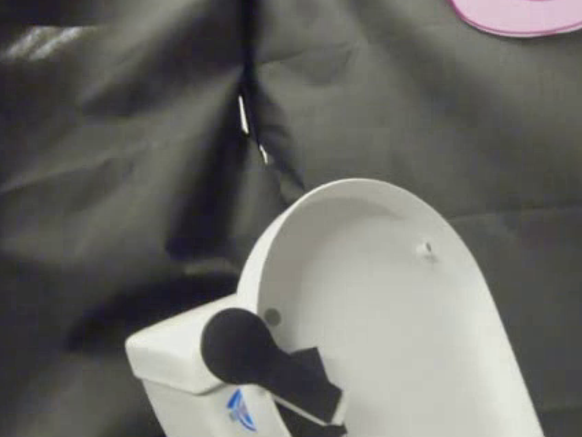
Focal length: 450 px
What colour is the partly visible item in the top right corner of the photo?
Pink

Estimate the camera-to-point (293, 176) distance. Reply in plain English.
Point (293, 176) lies at roughly 79.8 centimeters from the camera.

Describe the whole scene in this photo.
A white, toilet-like object with a rounded, rimmed part sits in the lower part of the view, with a black piece in front of it and a small blue mark on its side. Behind it is a wrinkled dark sheet with a narrow gap showing light through it. Part of a pink item with a curved edge is visible at the top right.

